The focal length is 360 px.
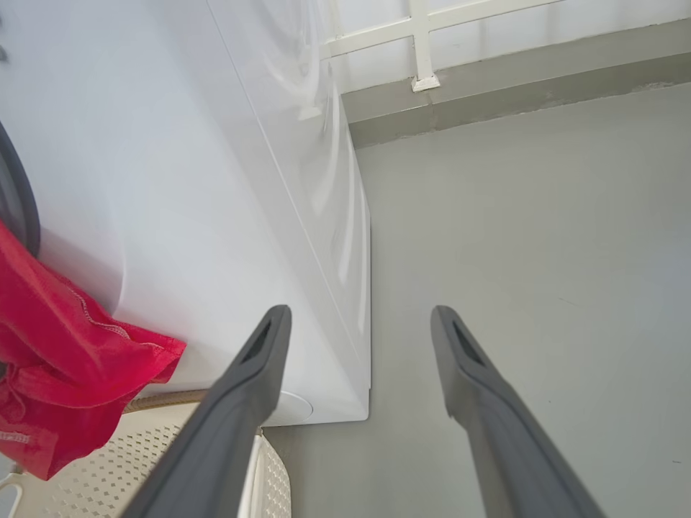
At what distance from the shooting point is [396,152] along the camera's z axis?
910 millimetres

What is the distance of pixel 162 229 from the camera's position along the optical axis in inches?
8.29

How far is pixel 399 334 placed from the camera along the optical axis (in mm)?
487

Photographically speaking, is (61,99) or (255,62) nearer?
(61,99)

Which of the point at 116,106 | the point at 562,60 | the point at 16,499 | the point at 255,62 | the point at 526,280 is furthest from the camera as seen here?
the point at 562,60

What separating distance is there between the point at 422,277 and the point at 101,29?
1.584 feet

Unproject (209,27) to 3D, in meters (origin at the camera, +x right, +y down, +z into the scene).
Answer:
(-0.063, -0.108, 0.175)

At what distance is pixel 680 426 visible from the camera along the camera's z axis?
0.31 meters

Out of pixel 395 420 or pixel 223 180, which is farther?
pixel 395 420

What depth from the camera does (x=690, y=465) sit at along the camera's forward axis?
0.29 meters

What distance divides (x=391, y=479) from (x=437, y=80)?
0.95m

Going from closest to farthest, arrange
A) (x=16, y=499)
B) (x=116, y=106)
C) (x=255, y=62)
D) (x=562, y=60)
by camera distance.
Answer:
(x=116, y=106) → (x=255, y=62) → (x=16, y=499) → (x=562, y=60)

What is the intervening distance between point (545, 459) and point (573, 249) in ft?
1.81

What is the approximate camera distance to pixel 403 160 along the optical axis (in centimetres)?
86.3

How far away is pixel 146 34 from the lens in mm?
145

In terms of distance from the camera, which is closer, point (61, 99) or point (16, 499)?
point (61, 99)

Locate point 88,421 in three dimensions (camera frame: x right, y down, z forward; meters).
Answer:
(-0.194, 0.122, 0.259)

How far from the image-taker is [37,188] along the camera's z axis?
0.723 feet

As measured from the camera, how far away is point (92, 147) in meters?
0.18

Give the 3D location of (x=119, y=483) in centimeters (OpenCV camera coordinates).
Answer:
(-26.8, 26.6, 40.0)

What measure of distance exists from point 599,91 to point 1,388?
112.0 cm

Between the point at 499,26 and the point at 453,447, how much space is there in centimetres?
106.6

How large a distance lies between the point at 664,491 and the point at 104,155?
482 mm
